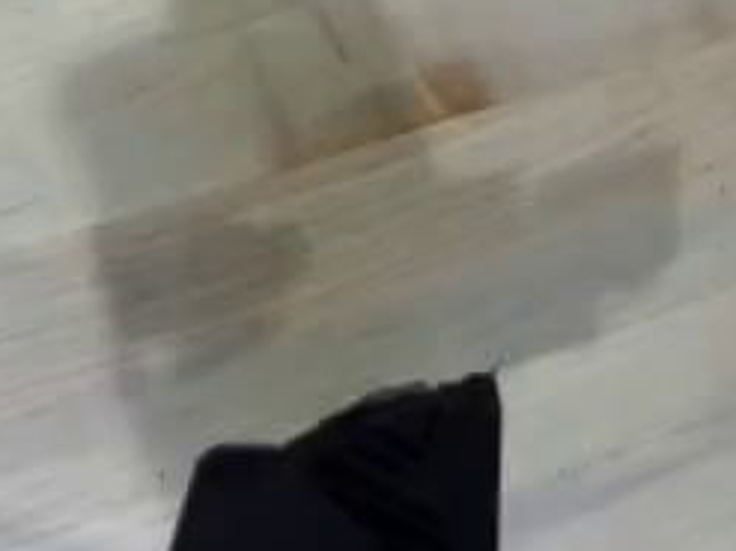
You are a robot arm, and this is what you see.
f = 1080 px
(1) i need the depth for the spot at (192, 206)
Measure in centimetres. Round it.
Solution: ~35cm
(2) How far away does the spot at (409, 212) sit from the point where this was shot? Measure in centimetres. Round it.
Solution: ~37cm
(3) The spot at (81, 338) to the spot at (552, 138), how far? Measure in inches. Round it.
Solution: ~7in
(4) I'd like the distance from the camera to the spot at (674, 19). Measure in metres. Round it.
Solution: ~0.37m
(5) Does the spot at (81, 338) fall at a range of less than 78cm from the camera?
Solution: yes
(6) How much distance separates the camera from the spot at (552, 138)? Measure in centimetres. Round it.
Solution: ~37cm
